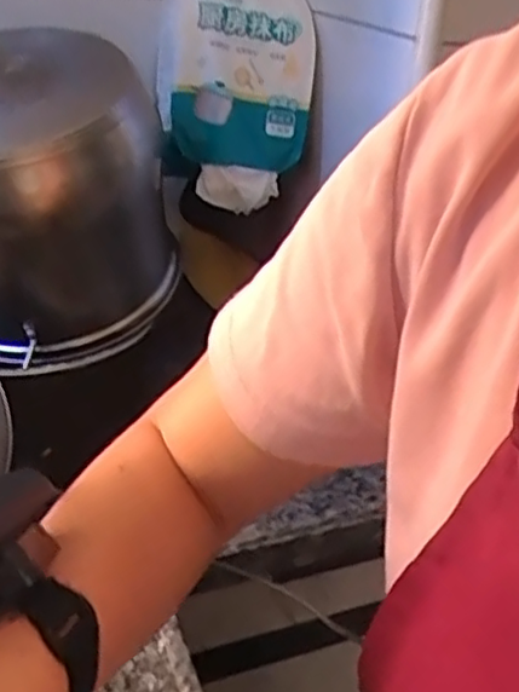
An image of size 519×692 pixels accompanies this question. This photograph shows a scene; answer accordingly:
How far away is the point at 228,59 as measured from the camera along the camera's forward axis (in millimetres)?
732

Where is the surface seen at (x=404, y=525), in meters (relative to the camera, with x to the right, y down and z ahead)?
(0.051, 0.064, 0.267)

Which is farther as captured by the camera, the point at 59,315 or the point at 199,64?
the point at 199,64

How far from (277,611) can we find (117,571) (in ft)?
1.445

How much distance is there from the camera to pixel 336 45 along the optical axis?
2.512ft

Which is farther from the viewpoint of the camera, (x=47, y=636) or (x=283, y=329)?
(x=283, y=329)

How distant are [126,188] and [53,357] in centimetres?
16.7

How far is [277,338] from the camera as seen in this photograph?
1.011 ft

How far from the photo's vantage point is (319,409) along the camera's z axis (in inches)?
12.11

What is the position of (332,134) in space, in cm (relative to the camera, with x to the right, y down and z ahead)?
(7.7, -22.3, 78.9)

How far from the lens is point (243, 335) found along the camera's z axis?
0.323m

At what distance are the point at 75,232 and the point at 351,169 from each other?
0.369 metres

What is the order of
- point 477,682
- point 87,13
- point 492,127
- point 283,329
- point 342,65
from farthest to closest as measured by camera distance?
point 342,65, point 87,13, point 283,329, point 492,127, point 477,682

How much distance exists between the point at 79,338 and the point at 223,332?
36.2 cm

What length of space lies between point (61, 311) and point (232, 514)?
1.057ft

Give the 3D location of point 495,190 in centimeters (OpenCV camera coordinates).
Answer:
(7.3, -4.8, 23.0)

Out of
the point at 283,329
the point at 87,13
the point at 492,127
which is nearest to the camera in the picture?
the point at 492,127

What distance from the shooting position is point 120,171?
0.599 meters

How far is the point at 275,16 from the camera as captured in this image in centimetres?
74.2

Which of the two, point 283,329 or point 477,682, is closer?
point 477,682

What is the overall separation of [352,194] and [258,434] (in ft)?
0.369

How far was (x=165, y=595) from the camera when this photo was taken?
14.08 inches

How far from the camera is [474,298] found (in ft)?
0.753
